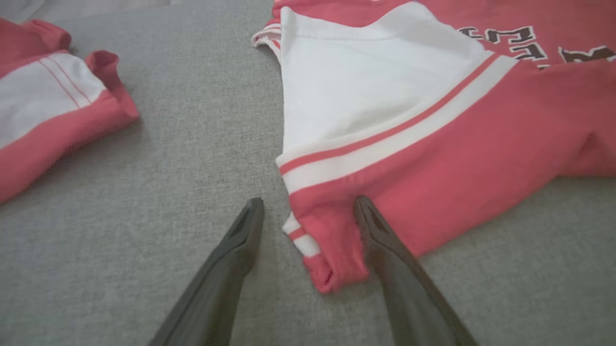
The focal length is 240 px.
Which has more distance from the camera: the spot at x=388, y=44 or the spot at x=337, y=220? the spot at x=388, y=44
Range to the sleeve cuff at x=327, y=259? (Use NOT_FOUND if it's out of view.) roughly 0.086m
